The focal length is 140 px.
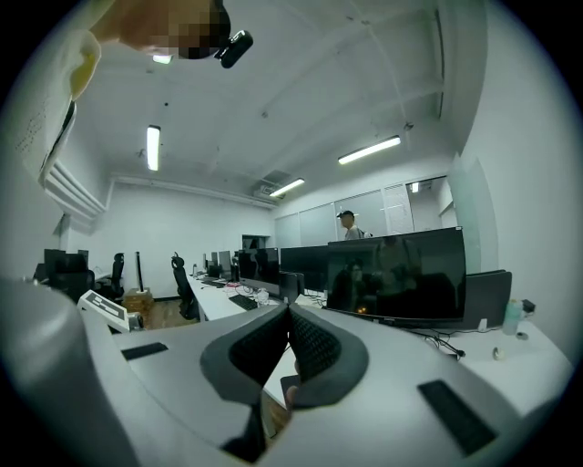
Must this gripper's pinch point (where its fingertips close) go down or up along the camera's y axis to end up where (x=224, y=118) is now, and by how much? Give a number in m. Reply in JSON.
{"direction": "up", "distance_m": 2.088}

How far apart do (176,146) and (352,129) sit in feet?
12.20

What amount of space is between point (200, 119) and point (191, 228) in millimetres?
2513

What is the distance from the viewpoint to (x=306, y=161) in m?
3.55

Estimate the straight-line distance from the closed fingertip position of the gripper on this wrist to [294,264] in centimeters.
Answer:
122.3

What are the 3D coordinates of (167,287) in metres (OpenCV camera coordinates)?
(-2.950, 1.248, 2.503)

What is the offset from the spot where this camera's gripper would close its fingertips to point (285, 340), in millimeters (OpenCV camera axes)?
(3, 35, -8)

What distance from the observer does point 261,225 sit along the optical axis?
4693 millimetres

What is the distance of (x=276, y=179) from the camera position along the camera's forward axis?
434.0 centimetres

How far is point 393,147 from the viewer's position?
7.430 ft

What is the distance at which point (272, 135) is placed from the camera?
8.163ft

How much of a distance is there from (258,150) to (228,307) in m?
3.26

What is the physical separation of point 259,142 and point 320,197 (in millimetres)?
2036

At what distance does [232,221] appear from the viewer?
12.966 ft

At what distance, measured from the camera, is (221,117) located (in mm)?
1776

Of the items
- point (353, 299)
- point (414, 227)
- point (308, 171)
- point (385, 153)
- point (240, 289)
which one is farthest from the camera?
point (308, 171)

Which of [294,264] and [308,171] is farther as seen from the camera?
[308,171]

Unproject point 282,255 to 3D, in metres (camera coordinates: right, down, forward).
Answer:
(-0.083, 0.215, 1.438)

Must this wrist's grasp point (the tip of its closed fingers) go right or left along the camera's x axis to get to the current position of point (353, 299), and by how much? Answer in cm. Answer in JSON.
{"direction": "right", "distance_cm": 29.7}

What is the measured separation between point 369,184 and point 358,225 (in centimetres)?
95.3

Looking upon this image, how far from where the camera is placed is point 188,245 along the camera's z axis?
9.853ft

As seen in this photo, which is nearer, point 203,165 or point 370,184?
point 370,184

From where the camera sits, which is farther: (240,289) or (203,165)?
(203,165)

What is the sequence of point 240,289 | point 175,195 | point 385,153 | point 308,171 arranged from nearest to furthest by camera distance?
1. point 240,289
2. point 385,153
3. point 175,195
4. point 308,171

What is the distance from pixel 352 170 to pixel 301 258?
283.1 cm

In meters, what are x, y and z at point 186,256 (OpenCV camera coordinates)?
(-2.617, 0.532, 2.941)

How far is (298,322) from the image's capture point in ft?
0.31
